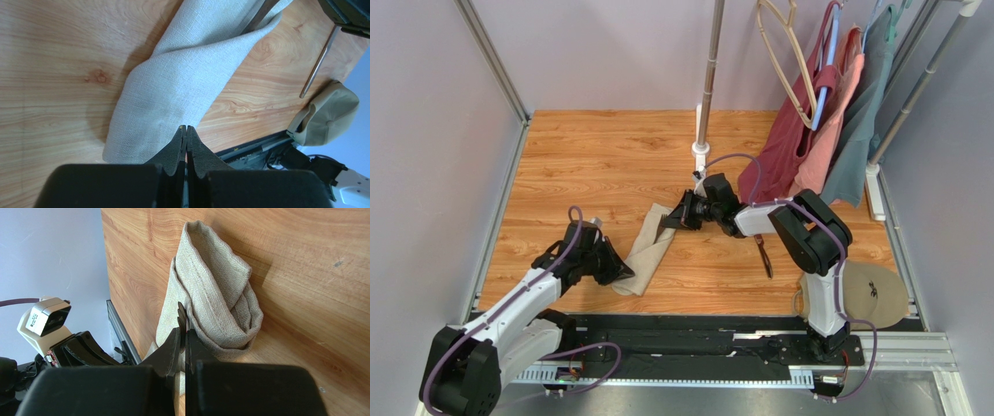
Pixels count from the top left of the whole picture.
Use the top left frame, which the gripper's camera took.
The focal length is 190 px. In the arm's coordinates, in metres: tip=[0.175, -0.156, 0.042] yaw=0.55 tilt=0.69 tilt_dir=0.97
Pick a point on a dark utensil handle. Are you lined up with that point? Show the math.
Dark utensil handle: pixel (260, 13)
Going straight down, the gripper lands at: (171, 115)
Gap right in the picture ≈ 0.098 m
Gap up in the picture ≈ 0.074 m
Picture right, in the arm's axes = (cos(yaw), sin(yaw)) = (cos(0.55), sin(0.55)) = (0.853, 0.523)
Picture up, in the arm's axes = (-sin(yaw), cos(yaw)) = (-0.523, 0.853)
Move = gap right × picture right + gap up × picture up = 0.098 × (0.853, 0.523) + 0.074 × (-0.523, 0.853) = (0.045, 0.114) m
New position = tip + move = (0.175, -0.156) + (0.045, 0.114) = (0.220, -0.042) m
Length of the move = √(0.045² + 0.114²) = 0.123 m
Lined up (within 0.02 m)? 0.123 ≥ 0.02, so no
